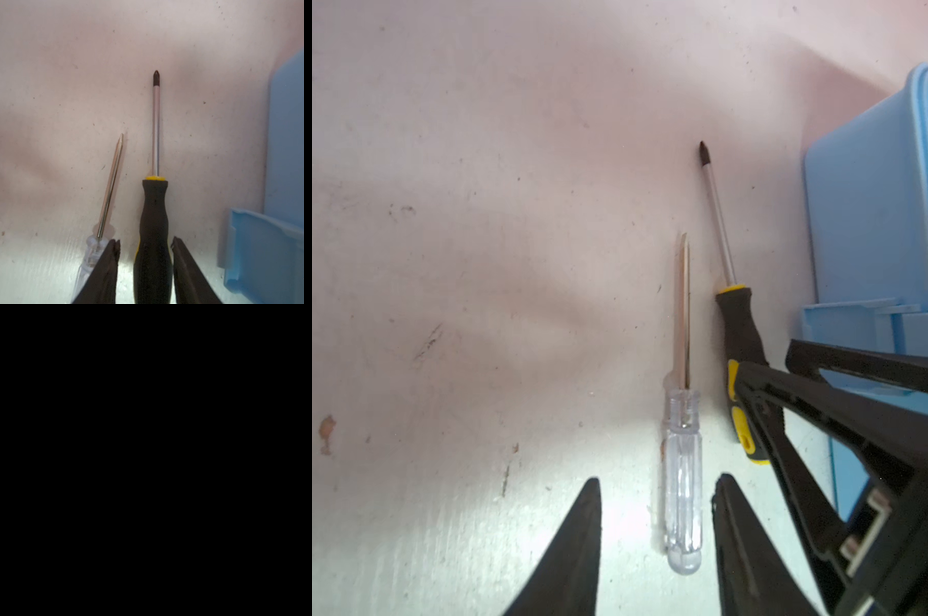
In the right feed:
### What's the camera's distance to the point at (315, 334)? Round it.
0.12 m

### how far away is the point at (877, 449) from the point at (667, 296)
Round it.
0.10 m

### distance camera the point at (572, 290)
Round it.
0.15 m

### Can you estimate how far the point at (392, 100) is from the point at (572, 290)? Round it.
0.09 m

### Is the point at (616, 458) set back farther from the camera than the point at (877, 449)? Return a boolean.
True

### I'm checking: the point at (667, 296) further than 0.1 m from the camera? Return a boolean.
True

